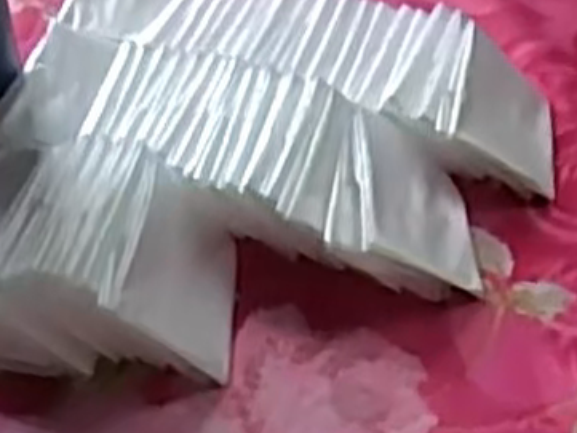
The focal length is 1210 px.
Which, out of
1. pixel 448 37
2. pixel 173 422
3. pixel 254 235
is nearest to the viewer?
pixel 173 422

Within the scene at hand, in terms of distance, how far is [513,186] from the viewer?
579 mm

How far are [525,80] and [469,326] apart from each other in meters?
0.164

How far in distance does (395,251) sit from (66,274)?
0.140m

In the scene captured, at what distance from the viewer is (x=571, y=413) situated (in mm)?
488

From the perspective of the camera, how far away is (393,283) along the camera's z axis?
53.1cm

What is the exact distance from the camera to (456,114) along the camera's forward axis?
0.570 metres

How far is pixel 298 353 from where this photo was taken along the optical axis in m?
0.510

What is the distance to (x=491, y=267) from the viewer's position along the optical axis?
21.32 inches

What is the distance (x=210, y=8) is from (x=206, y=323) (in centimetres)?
19.8

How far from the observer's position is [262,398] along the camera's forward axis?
49.1 centimetres

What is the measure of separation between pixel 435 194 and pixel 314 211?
70 mm

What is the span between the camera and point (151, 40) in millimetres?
605

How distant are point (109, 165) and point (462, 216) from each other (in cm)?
16.2

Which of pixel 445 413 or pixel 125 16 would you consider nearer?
pixel 445 413

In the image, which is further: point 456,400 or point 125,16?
point 125,16

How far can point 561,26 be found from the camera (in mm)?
682

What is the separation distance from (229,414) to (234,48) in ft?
0.644

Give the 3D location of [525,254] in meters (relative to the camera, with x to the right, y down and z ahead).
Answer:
(0.108, 0.017, 0.549)

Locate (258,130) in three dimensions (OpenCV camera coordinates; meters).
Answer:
(-0.014, -0.039, 0.548)

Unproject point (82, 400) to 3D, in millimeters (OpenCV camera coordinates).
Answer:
(-85, 76, 494)

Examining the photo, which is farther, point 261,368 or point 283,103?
point 283,103

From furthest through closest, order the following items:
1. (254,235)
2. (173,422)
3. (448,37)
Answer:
(448,37) → (254,235) → (173,422)
